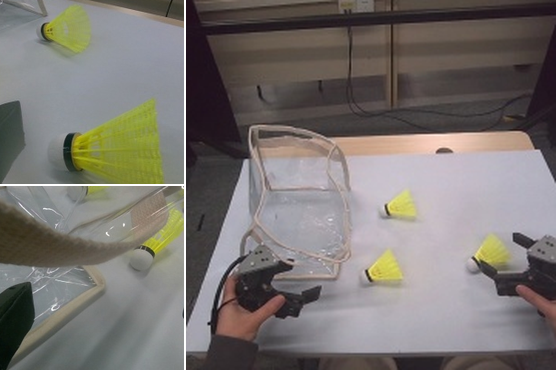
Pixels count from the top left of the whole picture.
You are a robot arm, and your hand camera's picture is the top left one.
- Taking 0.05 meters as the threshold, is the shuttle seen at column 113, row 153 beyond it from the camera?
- Yes
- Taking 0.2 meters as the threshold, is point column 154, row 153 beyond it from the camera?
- No
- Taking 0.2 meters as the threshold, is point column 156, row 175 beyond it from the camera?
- No
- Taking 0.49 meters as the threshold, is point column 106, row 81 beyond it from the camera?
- No
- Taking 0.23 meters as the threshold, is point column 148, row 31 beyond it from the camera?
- Yes
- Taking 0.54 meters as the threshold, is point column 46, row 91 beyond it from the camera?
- No
